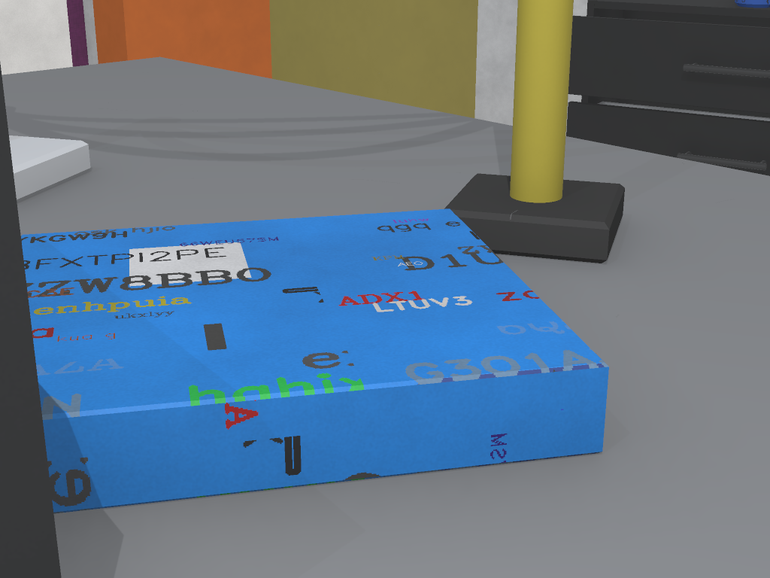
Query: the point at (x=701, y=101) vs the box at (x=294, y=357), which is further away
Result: the point at (x=701, y=101)
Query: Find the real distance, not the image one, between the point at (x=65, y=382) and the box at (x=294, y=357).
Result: ~50 mm
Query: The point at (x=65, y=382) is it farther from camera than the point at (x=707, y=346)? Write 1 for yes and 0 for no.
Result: 0
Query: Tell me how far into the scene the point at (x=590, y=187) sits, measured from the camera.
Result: ~421 mm
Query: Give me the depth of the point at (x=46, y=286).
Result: ~292 mm
